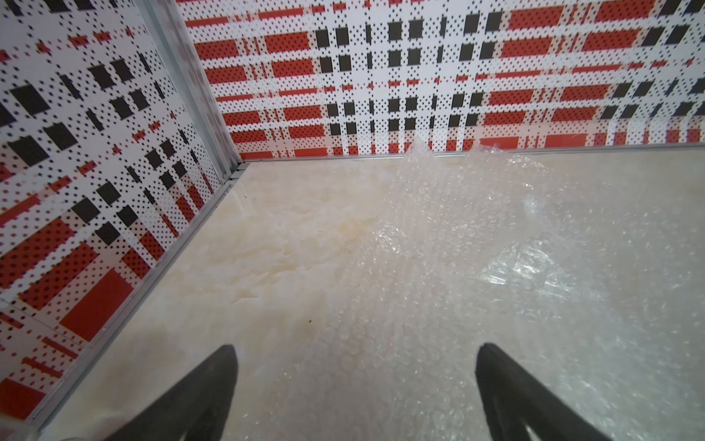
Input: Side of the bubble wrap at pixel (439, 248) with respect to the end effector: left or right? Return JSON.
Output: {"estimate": "right"}
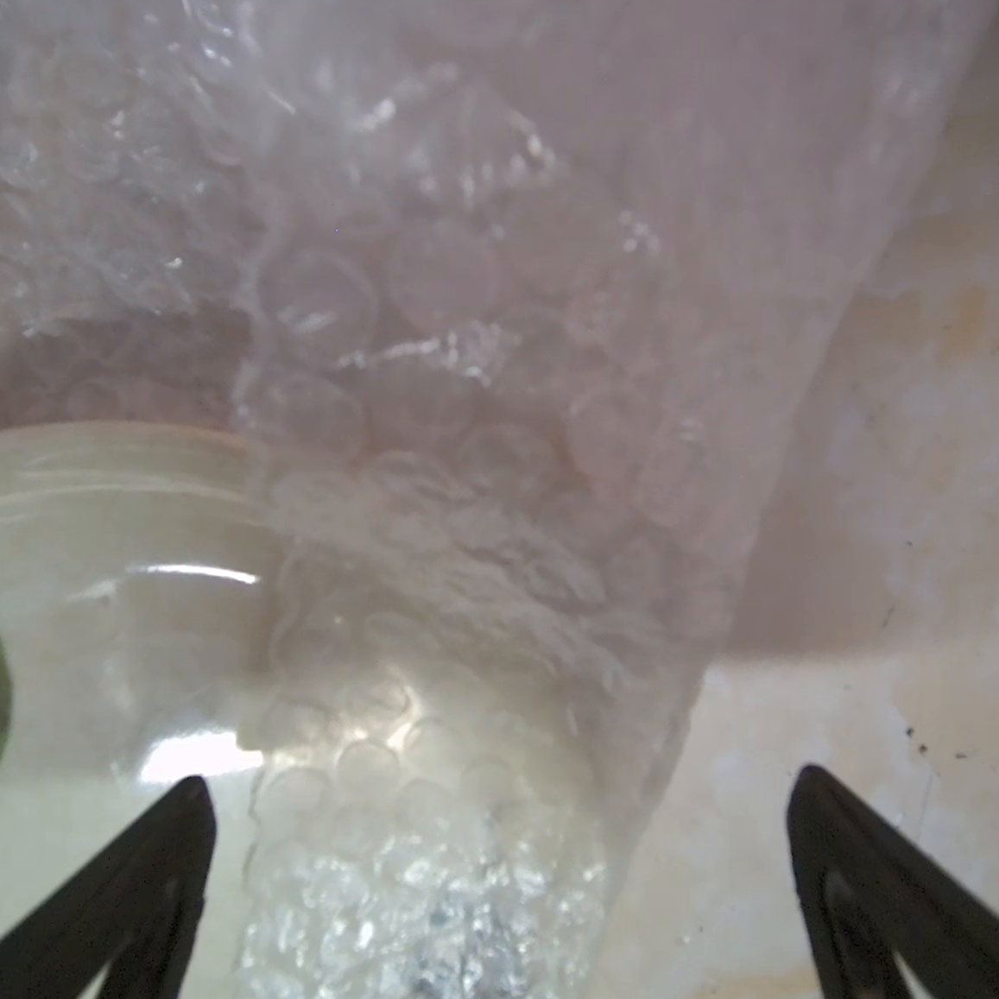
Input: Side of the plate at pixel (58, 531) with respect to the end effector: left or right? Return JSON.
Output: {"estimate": "left"}
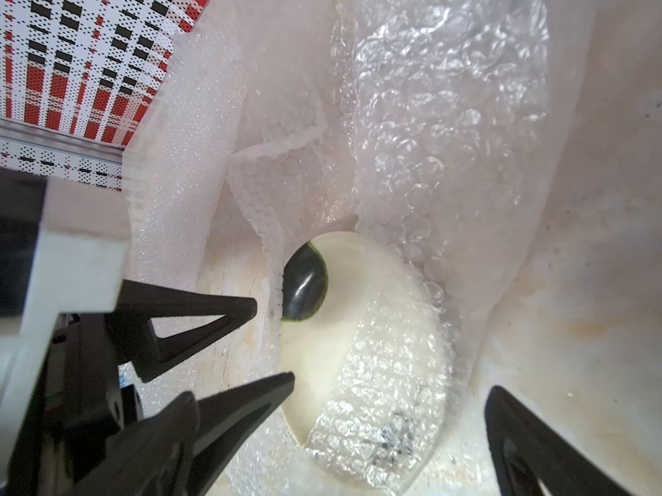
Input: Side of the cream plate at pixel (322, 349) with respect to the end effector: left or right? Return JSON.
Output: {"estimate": "left"}
